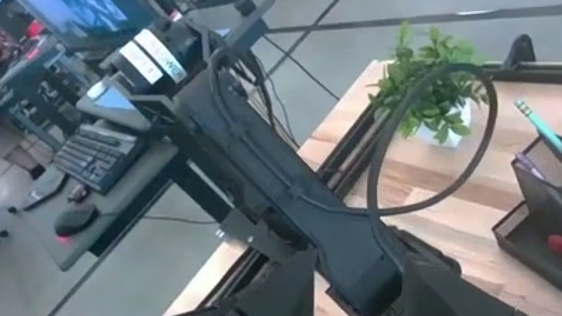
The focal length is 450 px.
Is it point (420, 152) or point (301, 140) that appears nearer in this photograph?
point (420, 152)

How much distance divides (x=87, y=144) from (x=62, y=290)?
6.476 ft

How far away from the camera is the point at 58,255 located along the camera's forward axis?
978 millimetres

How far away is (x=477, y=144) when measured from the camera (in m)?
0.628

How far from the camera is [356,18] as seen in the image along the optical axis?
3.148 meters

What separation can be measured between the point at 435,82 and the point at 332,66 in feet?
7.645

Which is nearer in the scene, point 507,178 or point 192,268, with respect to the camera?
point 507,178

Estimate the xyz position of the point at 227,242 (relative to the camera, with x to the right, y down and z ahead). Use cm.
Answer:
(-9.4, 15.0, 79.6)

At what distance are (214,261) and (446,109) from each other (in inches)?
17.99

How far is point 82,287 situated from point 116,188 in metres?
2.033

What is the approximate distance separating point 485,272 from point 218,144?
35.0 cm

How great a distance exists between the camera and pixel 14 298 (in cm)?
315.7

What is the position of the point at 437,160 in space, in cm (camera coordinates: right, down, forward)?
(23.2, 0.4, 65.0)

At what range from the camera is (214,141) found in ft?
1.084

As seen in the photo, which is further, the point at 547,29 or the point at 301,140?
the point at 301,140

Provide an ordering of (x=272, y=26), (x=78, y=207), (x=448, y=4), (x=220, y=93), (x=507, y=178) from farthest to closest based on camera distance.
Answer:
(x=272, y=26), (x=448, y=4), (x=78, y=207), (x=507, y=178), (x=220, y=93)

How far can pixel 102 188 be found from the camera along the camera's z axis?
1.063 meters

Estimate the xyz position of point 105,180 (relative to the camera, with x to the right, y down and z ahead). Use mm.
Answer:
(-401, 53, 1066)

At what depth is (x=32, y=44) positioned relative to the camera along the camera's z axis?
335.9 cm

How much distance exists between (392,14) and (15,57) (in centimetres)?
268.0

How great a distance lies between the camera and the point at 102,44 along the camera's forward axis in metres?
1.168

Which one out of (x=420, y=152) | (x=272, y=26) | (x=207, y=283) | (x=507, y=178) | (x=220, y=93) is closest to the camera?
(x=220, y=93)

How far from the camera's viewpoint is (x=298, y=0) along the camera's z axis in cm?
396.5
